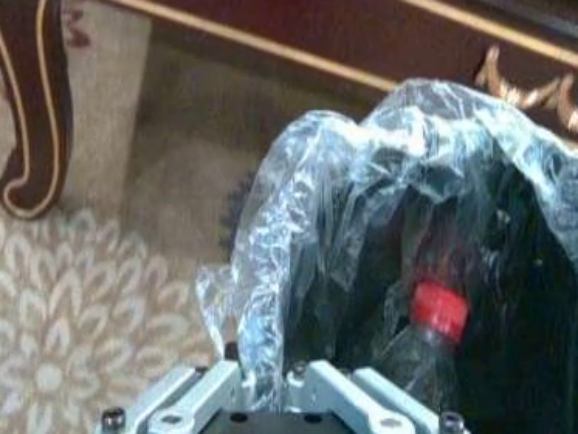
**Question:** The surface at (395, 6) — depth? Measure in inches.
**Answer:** Its depth is about 23.2 in.

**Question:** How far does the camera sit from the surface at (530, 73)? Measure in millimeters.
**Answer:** Close to 659 mm.

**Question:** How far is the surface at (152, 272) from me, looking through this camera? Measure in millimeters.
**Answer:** Somewhere near 758 mm.

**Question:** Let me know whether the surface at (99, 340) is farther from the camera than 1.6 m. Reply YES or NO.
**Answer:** NO

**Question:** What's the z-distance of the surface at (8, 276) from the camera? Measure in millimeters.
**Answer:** About 664 mm from the camera.

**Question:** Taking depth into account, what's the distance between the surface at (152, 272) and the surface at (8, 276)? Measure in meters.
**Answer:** approx 0.202 m

